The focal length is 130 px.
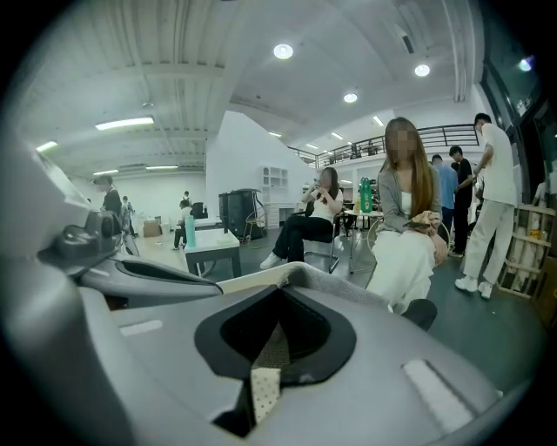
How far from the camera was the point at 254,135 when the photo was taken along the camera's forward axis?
3.449 metres

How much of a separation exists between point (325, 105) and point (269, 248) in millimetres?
5863

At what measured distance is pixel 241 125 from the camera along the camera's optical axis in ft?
10.432

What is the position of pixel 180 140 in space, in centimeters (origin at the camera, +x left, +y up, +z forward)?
(278.9, 221.0, 275.8)

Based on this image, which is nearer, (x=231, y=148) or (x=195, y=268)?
(x=195, y=268)

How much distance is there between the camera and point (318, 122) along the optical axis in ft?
16.952

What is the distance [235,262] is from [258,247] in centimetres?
125.0

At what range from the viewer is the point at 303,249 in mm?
1239

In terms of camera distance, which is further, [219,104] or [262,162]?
[262,162]

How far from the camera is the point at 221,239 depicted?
103.7 centimetres

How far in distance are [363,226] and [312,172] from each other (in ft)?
9.766

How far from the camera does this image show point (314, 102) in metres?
4.104

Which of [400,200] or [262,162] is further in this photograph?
[262,162]

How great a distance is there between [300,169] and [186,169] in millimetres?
4245

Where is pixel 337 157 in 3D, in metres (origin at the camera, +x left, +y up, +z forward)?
(-2.706, 3.087, 5.746)

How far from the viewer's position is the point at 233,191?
8.113ft

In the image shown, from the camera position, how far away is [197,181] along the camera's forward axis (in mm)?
4337

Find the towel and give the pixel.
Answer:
(339, 283)
